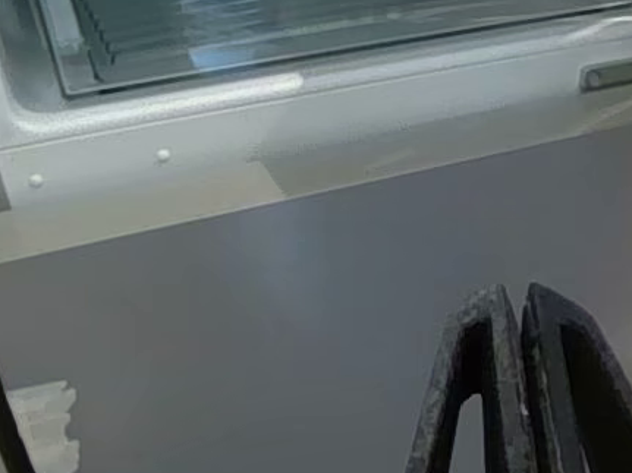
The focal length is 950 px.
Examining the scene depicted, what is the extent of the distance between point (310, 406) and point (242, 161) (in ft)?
0.634

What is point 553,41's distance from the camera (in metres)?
0.728

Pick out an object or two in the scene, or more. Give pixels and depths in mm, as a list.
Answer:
- lowest fridge panel (318, 372): 716 mm

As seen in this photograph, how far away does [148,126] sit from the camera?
66.1 cm

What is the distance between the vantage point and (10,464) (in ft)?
2.578

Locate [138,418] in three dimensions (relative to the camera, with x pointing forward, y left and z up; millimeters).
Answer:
(683, 125, -130)

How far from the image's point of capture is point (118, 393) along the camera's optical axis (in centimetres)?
66.8

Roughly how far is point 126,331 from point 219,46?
201 mm

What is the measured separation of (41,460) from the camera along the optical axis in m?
0.677

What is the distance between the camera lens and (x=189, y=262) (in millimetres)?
637

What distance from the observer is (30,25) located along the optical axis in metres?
0.624

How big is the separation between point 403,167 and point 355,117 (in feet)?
0.207

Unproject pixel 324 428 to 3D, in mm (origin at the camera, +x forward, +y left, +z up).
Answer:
(746, -7, -152)

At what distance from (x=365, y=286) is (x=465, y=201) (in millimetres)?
95

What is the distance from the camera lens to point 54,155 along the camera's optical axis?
650 millimetres
